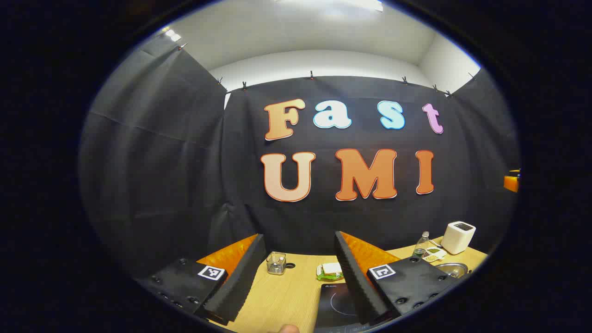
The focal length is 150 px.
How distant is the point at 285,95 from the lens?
3.316 feet

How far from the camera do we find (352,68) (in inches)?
37.68

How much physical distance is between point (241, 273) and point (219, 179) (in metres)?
0.920

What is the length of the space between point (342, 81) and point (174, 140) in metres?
1.207

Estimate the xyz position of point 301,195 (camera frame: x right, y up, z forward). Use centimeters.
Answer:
(3.7, -17.4, 81.9)

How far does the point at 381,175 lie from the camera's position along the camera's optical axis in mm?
724

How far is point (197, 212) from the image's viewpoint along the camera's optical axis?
0.603 m

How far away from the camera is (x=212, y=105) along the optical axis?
91.1 cm

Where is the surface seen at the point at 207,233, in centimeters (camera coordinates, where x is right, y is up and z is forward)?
(-47.1, -39.6, 61.8)

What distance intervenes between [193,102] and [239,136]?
45.3 cm

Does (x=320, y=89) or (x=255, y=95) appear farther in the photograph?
(x=255, y=95)

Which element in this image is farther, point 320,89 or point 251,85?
point 251,85

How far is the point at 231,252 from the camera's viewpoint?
3.76 inches

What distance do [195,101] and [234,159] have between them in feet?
1.796

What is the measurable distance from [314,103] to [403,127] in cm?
63.9

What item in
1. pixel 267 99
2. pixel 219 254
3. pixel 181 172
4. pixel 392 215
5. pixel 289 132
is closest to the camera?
pixel 219 254

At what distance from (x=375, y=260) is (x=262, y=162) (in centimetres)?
90.1

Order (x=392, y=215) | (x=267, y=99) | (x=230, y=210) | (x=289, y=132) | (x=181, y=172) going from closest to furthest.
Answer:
(x=181, y=172) → (x=392, y=215) → (x=230, y=210) → (x=289, y=132) → (x=267, y=99)

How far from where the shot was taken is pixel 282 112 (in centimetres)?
98.5

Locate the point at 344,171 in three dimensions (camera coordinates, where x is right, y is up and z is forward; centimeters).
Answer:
(27.0, -2.2, 78.0)

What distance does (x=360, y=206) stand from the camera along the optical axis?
731 millimetres

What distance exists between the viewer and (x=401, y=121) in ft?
2.427

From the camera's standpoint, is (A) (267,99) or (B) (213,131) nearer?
(B) (213,131)
